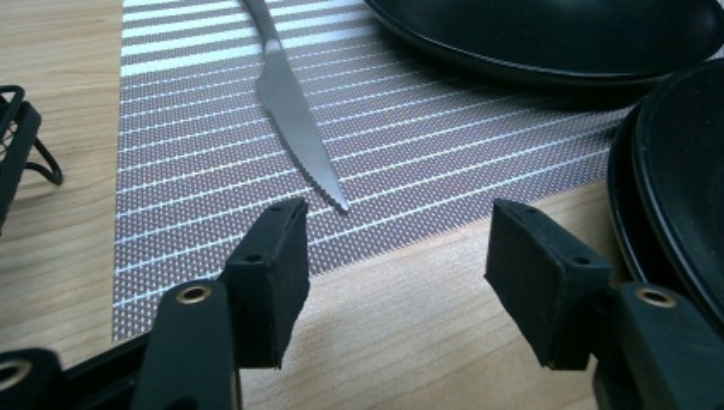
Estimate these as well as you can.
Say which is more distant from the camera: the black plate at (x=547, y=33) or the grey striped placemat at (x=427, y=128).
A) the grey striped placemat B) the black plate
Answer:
B
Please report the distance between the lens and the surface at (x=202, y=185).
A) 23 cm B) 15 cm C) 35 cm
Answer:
B
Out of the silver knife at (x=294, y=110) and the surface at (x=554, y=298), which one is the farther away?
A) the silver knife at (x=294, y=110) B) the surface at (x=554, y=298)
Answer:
A
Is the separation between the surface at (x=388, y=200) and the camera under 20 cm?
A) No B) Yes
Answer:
B
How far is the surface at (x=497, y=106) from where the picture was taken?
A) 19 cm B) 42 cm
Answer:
A
